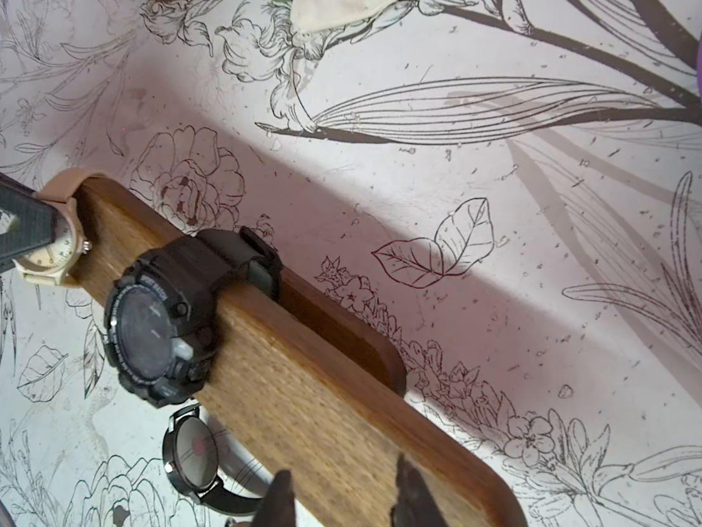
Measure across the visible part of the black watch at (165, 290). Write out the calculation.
True size ≈ 4.1 cm
Opposite edges: (133, 262), (215, 332)
Size in the image = √((215 − 133)² + (332 − 262)²) = 108 px
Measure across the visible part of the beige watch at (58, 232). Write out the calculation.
True size ≈ 5.5 cm
Opposite edges: (43, 284), (78, 168)
Size in the image = √((78 − 43)² + (284 − 168)²) = 121 px
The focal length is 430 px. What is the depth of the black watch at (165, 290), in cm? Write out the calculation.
Distance = focal length × true size ÷ size in the image = 430 × 4.1 ÷ 108 = 16.3 cm
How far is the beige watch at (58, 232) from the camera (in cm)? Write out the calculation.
Distance = focal length × true size ÷ size in the image = 430 × 5.5 ÷ 121 = 19.5 cm
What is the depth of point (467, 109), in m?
0.231
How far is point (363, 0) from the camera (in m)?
0.256
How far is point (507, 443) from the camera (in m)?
0.202
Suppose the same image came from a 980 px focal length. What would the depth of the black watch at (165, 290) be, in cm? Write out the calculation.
Distance = focal length × true size ÷ size in the image = 980 × 4.1 ÷ 108 = 37.2 cm
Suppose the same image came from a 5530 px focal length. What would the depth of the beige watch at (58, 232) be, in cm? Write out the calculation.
Distance = focal length × true size ÷ size in the image = 5530 × 5.5 ÷ 121 = 251.4 cm
